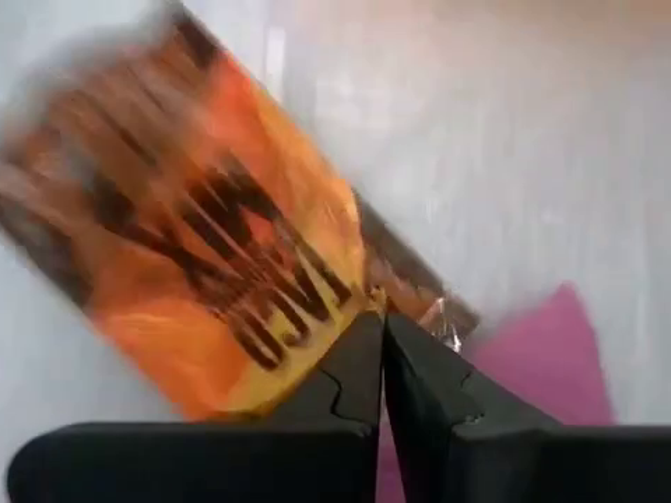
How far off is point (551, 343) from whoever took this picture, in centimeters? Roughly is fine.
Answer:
Maybe 15 cm.
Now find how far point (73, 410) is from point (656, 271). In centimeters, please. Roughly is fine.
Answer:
approx 20 cm
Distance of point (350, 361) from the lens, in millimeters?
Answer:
Close to 76 mm.
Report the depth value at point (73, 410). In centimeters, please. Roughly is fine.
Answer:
11 cm, roughly.
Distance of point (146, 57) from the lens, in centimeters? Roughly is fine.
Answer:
Estimated at 11 cm.
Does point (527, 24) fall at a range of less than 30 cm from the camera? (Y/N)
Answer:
Y.
